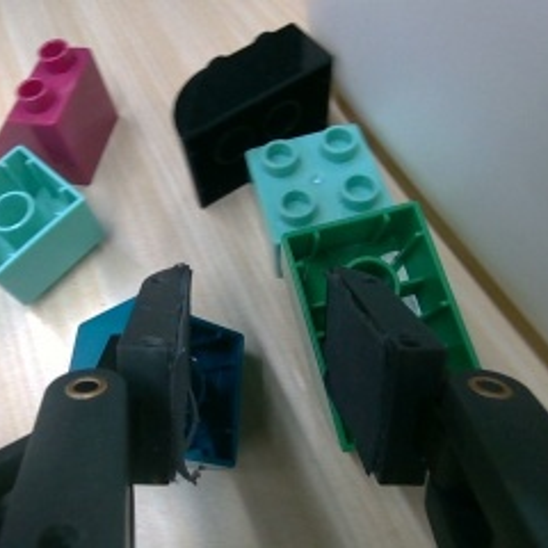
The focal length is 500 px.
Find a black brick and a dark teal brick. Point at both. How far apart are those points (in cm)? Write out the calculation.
Black brick: at (252, 108), depth ≈ 13.1 cm
Dark teal brick: at (213, 389), depth ≈ 10.7 cm
Offset in the image plane ≈ 7.0 cm
Depth offset = 13.1 − 10.7 = 2.4 cm
Straight-line distance = √(offset in the image plane² + depth offset²) = √(7.0² + 2.4²) = 7.4 cm
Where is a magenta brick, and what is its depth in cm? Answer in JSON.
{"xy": [58, 117], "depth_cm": 14.0}
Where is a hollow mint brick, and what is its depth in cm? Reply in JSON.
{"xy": [17, 222], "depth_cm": 14.3}
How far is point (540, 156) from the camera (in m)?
0.085
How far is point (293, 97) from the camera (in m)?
0.135
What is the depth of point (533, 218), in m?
0.095
